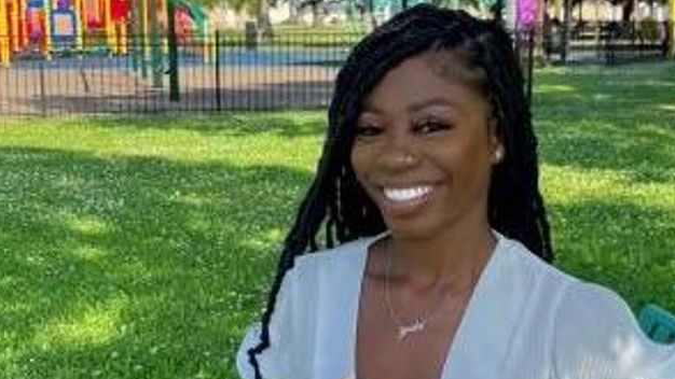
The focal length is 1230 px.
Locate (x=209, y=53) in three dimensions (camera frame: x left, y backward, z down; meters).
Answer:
(3.55, -34.28, -3.79)

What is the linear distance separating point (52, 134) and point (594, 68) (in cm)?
1635

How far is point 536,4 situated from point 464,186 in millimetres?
32928

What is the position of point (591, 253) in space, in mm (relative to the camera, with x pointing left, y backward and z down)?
(-1468, -7098, 371)

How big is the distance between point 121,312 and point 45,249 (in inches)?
71.6

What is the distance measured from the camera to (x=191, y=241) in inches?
312

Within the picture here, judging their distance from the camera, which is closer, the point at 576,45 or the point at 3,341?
the point at 3,341

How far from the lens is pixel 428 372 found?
6.69ft

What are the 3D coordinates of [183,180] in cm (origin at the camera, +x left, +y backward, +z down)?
(134, -1077, -8)

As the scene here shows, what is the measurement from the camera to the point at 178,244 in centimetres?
779

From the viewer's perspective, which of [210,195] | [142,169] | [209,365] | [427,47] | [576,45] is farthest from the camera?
[576,45]

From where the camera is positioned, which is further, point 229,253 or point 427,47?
point 229,253

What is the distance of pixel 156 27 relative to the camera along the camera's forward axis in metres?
24.5

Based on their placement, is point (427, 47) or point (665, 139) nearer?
point (427, 47)

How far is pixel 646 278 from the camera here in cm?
642

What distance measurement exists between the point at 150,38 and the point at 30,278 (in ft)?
57.8

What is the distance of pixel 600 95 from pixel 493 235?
60.6ft

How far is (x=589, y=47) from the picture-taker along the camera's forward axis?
40.1m

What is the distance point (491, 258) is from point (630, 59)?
30587 millimetres

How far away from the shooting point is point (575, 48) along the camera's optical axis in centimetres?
3925

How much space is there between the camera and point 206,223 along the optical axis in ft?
28.1

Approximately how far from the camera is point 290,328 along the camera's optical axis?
88.7 inches

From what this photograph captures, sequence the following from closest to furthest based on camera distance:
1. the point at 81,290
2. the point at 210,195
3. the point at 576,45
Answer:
the point at 81,290, the point at 210,195, the point at 576,45
